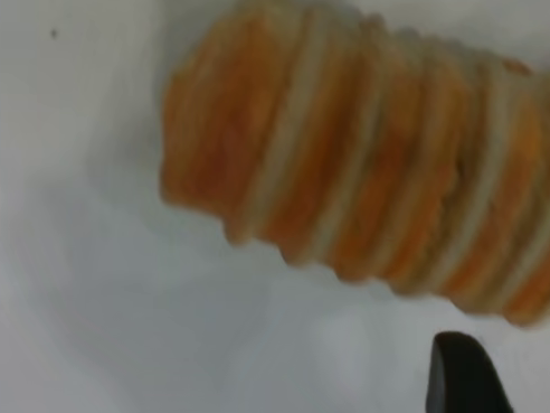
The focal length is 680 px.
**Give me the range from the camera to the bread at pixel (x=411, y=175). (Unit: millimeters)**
160 millimeters.

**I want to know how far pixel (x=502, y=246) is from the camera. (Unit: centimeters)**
17 centimeters.

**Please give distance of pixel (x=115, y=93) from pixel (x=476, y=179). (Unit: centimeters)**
10 centimeters.

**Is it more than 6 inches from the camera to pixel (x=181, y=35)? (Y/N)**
Y.

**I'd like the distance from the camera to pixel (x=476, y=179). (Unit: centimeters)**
16 centimeters.

